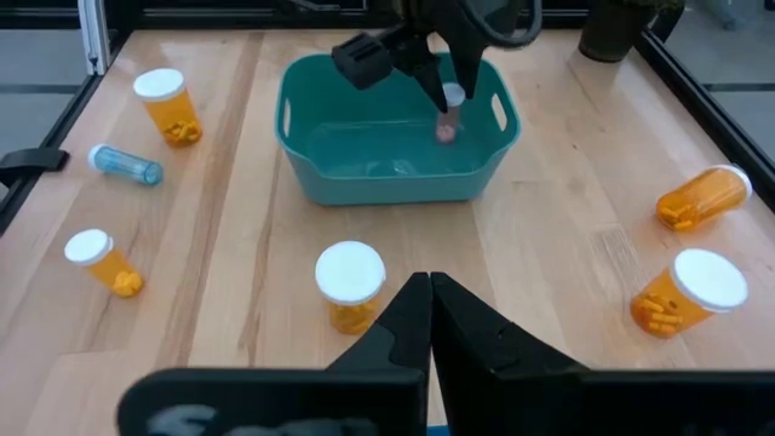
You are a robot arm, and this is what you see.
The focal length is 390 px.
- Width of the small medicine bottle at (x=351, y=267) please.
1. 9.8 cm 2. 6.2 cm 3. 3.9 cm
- 3
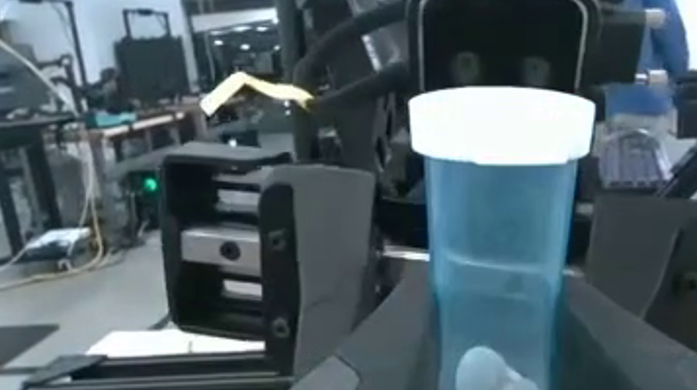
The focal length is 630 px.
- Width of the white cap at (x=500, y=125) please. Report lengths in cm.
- 1.1 cm.
